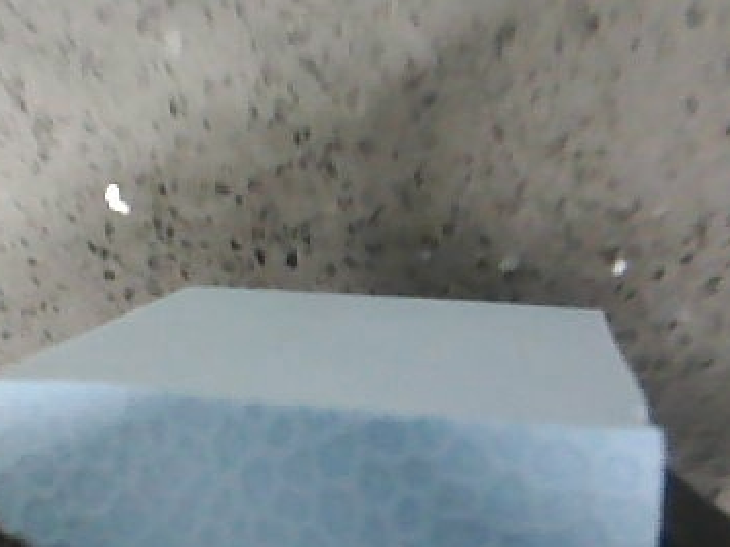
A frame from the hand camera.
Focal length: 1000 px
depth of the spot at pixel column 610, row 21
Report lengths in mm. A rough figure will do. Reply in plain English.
Close to 160 millimetres.

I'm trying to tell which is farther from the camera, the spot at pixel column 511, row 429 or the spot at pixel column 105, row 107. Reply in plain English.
the spot at pixel column 105, row 107

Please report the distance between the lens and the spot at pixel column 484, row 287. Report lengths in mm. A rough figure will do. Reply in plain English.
Maybe 169 millimetres.

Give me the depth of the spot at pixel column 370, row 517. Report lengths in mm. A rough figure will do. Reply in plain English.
The camera is 85 millimetres from the spot at pixel column 370, row 517.

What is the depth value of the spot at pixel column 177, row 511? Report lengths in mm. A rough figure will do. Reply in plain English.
Roughly 87 millimetres from the viewpoint.

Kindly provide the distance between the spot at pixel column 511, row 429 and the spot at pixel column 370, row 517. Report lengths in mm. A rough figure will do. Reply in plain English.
It's about 14 millimetres.

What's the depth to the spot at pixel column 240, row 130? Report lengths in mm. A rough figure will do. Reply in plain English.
It's 175 millimetres away.

